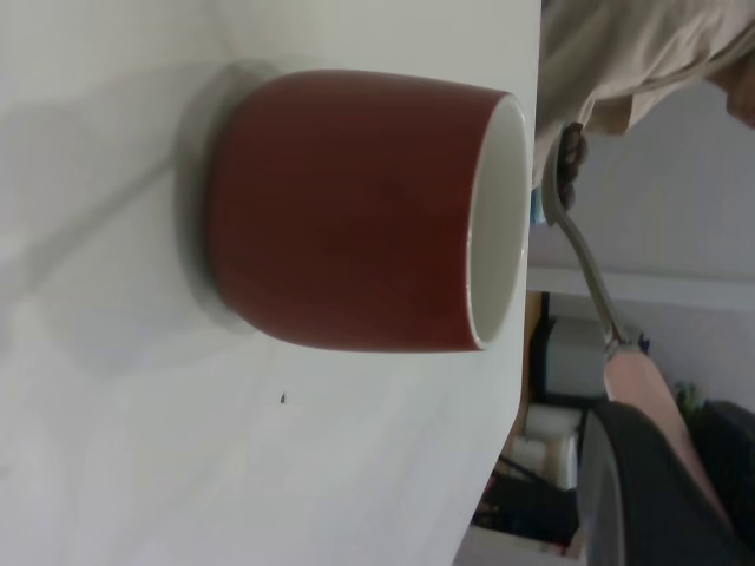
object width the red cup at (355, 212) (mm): 114
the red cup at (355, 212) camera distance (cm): 20
